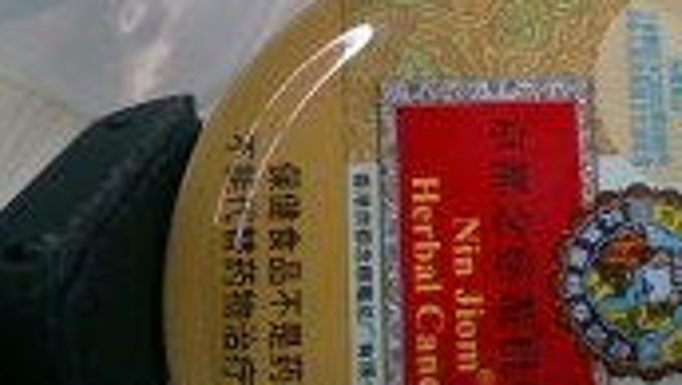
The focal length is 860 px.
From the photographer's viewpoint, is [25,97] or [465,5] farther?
[25,97]

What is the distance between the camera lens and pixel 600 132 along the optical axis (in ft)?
0.245

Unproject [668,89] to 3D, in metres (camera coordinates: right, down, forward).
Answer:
(0.029, -0.009, 0.074)

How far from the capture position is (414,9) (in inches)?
3.02

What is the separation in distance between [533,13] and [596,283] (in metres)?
0.025

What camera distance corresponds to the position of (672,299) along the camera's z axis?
73mm

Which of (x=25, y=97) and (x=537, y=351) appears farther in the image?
(x=25, y=97)

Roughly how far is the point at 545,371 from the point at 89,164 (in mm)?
45

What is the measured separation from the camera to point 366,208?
7.6 cm

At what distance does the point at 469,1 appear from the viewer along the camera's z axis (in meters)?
0.076

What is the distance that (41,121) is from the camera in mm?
223

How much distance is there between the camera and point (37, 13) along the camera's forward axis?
5.09 inches

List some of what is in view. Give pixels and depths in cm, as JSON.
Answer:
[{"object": "round candy tin", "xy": [525, 263], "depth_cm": 7.5}]

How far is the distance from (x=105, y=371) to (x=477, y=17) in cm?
4.4

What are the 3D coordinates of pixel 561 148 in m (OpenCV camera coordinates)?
(0.020, -0.004, 0.075)

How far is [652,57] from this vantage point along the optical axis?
0.245ft
